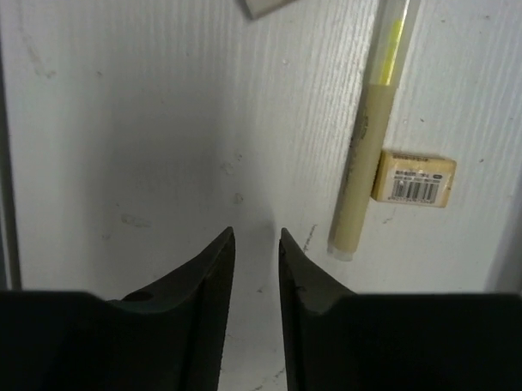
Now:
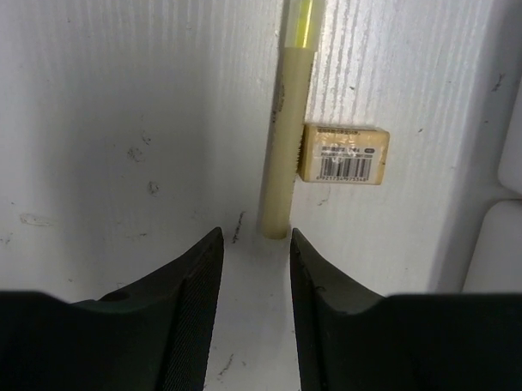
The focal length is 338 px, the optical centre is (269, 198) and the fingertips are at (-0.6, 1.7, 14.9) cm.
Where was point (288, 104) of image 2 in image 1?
[370, 132]
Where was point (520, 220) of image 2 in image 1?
out of view
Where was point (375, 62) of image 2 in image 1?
[445, 98]
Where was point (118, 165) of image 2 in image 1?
[210, 177]
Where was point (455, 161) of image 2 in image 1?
[512, 190]
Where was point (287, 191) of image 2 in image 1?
[361, 209]
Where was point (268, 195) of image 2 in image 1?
[344, 211]
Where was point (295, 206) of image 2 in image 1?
[366, 222]
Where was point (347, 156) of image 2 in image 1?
[417, 180]
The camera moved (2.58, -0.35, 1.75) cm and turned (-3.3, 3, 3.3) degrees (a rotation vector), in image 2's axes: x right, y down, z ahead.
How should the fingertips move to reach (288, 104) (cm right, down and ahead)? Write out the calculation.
Same point in image 1: (370, 132)
Lens distortion: small
Corrected for the turn = (370, 132) rotated by (3.3, -3, -3.3) degrees = (348, 107)
Shift in x = 348 - 288 = 60 px
Pixels from centre = 348 - 269 = 79 px
Depth = (focal length * move right - pixels from centre * move ahead) / shift = (338 * 2.58 - 79 * 1.75) / 60 = (872.04 - 138.25) / 60 = 733.79 / 60 = 12.2 cm
Right of the camera = (x - centre x) * depth / focal length = (288 - 269) * 12.2 / 338 = 0.7 cm
Down from the camera = (y - centre y) * depth / focal length = (104 - 198) * 12.2 / 338 = -3.4 cm
Offset = (right, down, depth) - fingertips = (0.7, -3.4, 12.2) - (-0.6, 1.7, 14.9) = (1.3, -5.1, -2.7) cm
If I closed now, would that point be between the fingertips? no
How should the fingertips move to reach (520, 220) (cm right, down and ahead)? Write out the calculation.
Same point in image 1: out of view, so can't triangulate
Depth: about 13.8 cm
Right of the camera: about 10.4 cm
Down from the camera: about 0.9 cm
Offset = (right, down, depth) - fingertips = (10.4, 0.9, 13.8) - (-0.6, 1.7, 14.9) = (11.0, -0.8, -1.1) cm
If I closed now, would that point be between the fingertips? no
